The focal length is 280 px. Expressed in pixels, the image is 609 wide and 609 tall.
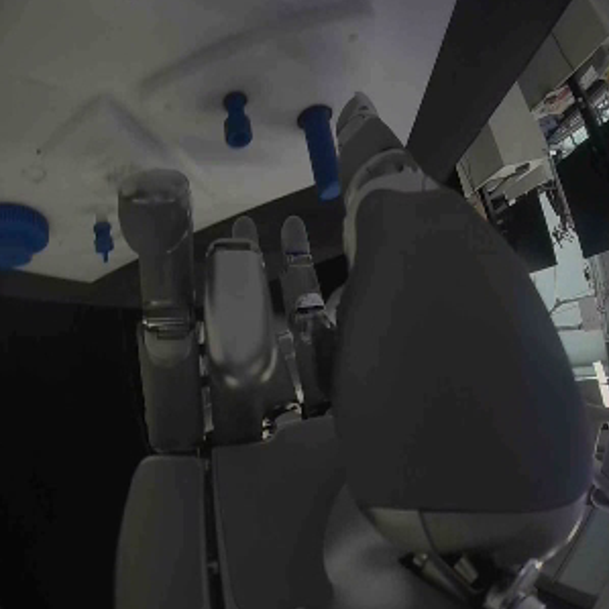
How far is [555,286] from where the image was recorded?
8.577 ft

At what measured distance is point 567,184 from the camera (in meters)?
0.723

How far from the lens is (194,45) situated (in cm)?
9.0

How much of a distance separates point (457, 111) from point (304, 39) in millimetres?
173

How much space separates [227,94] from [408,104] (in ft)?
0.433

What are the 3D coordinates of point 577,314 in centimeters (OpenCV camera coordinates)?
(348.0, 26.1, 241.3)

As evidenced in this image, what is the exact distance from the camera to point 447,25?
0.103 meters

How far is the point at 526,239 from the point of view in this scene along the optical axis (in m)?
1.219

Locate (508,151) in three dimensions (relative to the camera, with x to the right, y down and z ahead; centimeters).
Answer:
(103.4, -60.8, 104.6)

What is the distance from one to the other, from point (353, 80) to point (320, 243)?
338mm

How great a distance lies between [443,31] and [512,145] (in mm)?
1461

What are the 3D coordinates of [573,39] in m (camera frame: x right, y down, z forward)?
(0.816, -0.638, 0.396)

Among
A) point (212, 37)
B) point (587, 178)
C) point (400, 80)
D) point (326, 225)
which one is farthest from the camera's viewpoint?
point (587, 178)

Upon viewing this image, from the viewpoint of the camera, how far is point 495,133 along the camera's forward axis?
102.4cm

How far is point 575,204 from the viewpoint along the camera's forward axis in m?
0.702

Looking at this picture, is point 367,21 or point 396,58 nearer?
point 367,21

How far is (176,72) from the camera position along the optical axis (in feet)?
0.317

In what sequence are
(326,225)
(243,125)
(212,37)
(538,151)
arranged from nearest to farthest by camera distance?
(212,37), (243,125), (326,225), (538,151)

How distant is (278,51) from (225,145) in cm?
6.6

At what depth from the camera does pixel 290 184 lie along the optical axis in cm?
23.3

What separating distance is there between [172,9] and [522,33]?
212 millimetres

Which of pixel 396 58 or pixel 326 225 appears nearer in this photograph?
pixel 396 58

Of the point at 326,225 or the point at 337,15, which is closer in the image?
the point at 337,15
